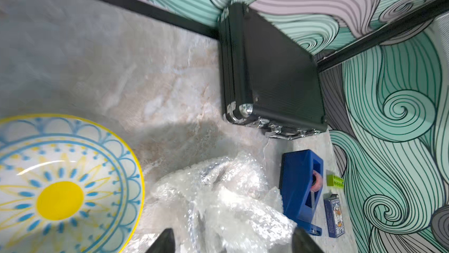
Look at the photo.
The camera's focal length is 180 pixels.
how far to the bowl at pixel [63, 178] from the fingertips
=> 18.1 cm
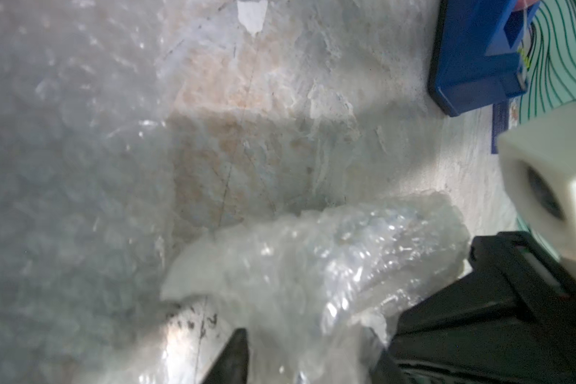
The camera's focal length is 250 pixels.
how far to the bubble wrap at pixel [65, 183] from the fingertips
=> 9.9 cm
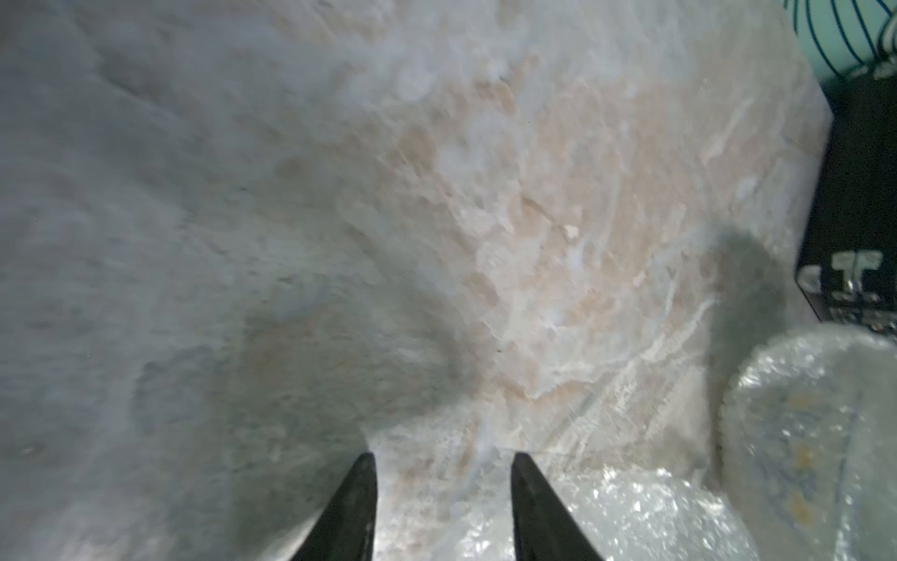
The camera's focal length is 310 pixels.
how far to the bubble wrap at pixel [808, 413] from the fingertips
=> 19.0 cm
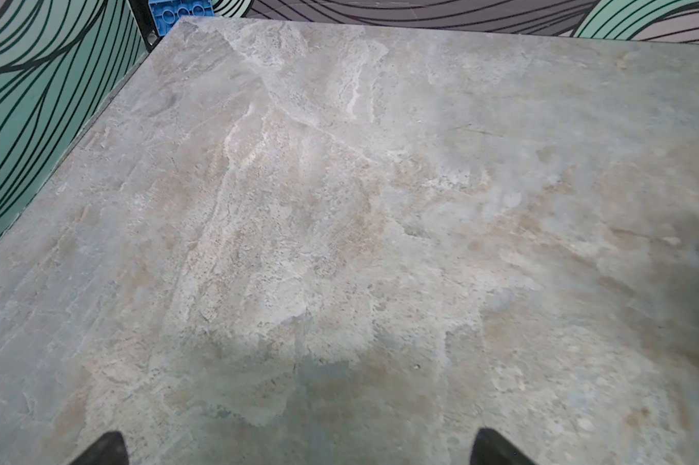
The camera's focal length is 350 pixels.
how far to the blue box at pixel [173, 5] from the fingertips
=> 43.6 cm
